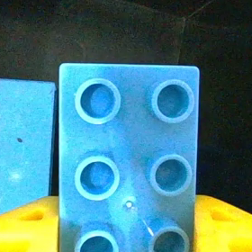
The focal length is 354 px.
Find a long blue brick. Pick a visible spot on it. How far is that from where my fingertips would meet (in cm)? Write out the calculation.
Where the fingertips would meet: pixel (125, 218), depth ≈ 9.5 cm
Long blue brick: pixel (128, 147), depth ≈ 8.0 cm
Forward = object depth − fingertip depth = 8.0 − 9.5 = -1.5 cm
Right of the fingertips ≈ 0.0 cm
Down from the fingertips ≈ -2.1 cm
Straight-line distance = √(forward² + right² + down²) = √((-1.5)² + 0.0² + (-2.1)²) = 2.6 cm
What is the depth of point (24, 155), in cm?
11.6
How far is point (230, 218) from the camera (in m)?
0.08
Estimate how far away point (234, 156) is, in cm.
10.5
